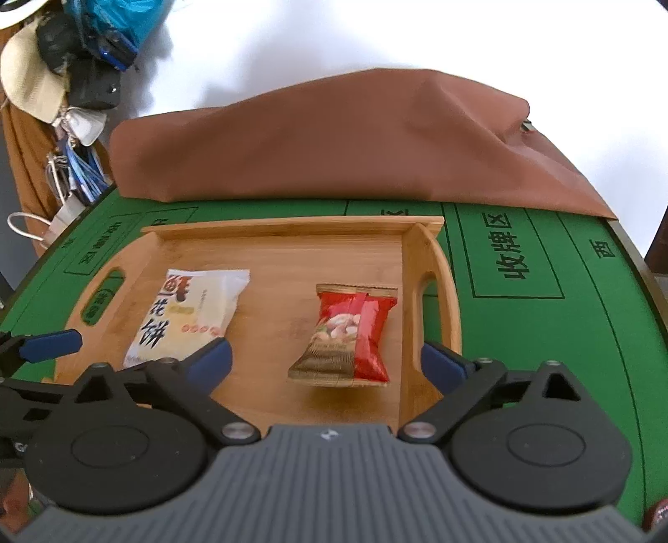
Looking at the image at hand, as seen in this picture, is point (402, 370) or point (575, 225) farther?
point (575, 225)

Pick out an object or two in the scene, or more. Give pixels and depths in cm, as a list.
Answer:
- red nut packet [350, 334]: 19.0 cm
- green table [542, 334]: 21.3 cm
- brown cloth [334, 141]: 40.9 cm

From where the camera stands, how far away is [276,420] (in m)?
0.19

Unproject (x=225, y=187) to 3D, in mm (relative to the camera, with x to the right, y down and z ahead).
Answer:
(-153, -116, 432)

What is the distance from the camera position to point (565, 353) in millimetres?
194

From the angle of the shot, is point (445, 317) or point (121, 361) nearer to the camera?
point (445, 317)

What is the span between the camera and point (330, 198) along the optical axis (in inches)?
15.88

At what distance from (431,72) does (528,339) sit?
0.43 metres

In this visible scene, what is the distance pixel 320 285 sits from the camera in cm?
24.8

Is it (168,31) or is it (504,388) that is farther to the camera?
(168,31)

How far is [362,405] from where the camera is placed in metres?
0.19

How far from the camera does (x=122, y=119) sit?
923 mm

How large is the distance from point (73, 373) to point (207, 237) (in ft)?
0.74

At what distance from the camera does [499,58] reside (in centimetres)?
59.3

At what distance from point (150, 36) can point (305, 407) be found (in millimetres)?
1138

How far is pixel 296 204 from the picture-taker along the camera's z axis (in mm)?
408

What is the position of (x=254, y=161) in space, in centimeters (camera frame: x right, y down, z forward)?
(-10.8, -15.0, 42.5)

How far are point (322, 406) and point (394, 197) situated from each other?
270mm
